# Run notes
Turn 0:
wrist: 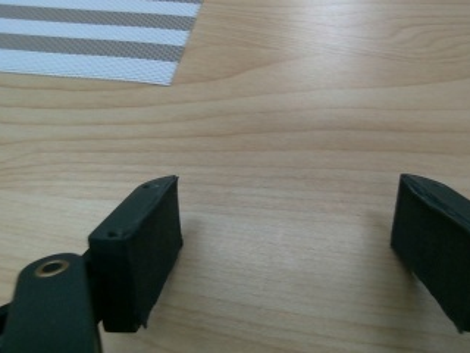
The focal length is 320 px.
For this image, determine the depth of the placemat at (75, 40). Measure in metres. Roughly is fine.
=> ~0.16 m.
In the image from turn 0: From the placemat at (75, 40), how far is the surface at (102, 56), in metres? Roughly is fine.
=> ~0.02 m.
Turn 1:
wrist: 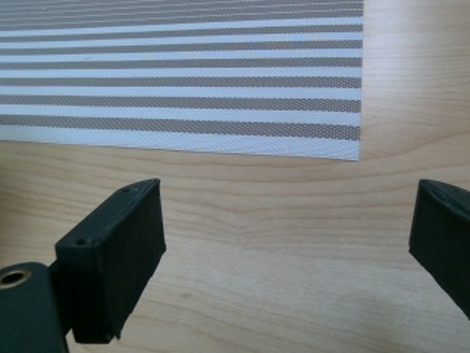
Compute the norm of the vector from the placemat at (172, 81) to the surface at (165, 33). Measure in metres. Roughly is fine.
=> ~0.08 m.
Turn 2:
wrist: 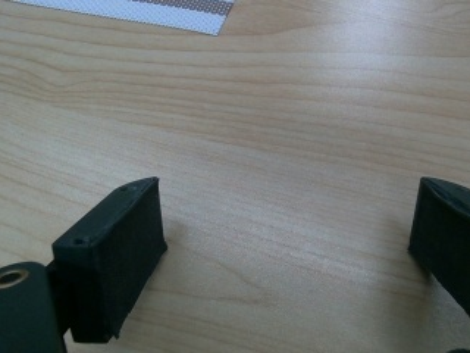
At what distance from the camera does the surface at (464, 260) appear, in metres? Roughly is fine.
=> ~0.07 m.
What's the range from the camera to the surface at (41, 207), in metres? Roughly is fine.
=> ~0.11 m.
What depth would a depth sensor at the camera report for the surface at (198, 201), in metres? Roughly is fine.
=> ~0.11 m.
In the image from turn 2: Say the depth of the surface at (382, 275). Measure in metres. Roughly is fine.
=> ~0.09 m.
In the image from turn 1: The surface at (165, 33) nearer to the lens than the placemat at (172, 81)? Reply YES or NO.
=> NO.
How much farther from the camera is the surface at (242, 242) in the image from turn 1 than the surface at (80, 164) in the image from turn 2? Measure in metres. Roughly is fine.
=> 0.03 m.
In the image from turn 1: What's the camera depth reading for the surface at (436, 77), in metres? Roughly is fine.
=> ~0.19 m.
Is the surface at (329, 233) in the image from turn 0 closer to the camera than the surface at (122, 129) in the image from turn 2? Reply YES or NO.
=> YES.
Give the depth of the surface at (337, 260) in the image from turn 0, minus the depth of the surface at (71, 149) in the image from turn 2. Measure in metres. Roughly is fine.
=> -0.03 m.
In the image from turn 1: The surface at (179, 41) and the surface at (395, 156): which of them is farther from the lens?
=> The surface at (179, 41).
